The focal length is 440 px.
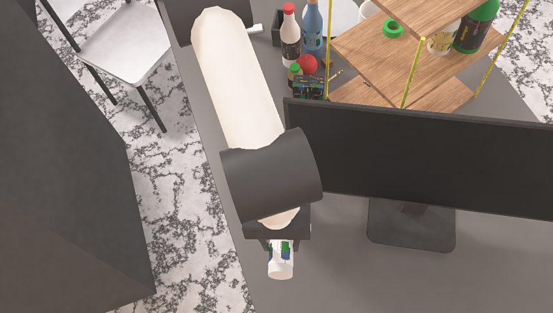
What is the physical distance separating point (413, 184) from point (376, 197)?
0.120 m

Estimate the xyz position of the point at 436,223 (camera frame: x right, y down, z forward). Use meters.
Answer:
(0.410, 0.171, 1.120)

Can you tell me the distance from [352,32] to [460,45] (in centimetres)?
26.2

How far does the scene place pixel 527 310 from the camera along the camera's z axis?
1.018m

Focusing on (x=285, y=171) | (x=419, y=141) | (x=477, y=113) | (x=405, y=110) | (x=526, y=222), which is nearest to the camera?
(x=285, y=171)

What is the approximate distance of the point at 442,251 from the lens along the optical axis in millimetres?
1086

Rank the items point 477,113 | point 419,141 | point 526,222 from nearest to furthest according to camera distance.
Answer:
point 419,141 < point 526,222 < point 477,113

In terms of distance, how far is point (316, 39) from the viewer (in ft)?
4.380

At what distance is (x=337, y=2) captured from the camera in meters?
1.505

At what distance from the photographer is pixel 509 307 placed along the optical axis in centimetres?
102.4

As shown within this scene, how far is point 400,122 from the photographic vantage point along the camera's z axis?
0.758m

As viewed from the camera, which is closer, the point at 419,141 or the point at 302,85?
the point at 419,141

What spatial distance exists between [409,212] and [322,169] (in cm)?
31.2

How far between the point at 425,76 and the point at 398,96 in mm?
90

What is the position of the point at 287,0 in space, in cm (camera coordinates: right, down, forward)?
(4.0, -54.8, 154.0)

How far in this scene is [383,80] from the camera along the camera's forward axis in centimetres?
104.8

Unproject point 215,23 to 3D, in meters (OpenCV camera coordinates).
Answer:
(-0.081, -0.176, 0.581)

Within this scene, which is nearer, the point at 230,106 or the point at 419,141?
the point at 230,106

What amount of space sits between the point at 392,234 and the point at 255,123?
2.263 feet

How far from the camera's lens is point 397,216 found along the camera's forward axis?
1136 millimetres

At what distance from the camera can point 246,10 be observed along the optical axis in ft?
1.972

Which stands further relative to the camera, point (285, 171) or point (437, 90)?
point (437, 90)

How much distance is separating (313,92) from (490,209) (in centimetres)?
51.2
